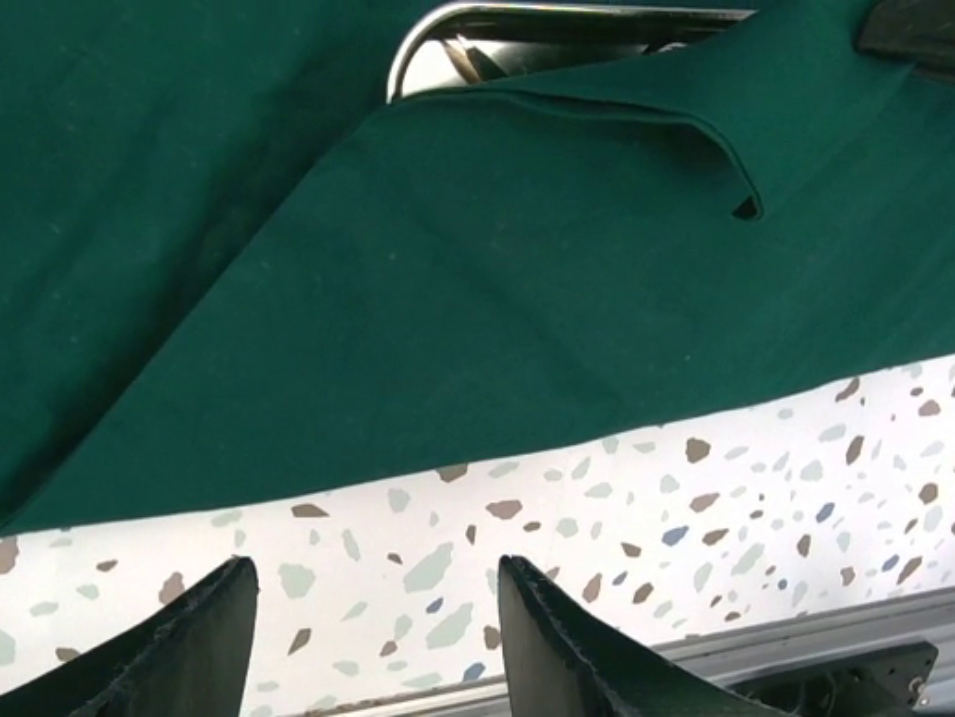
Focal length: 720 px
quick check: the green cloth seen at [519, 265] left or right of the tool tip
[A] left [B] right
B
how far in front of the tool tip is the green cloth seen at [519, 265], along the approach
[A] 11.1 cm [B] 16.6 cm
B
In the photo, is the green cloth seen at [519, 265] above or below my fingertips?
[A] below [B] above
B
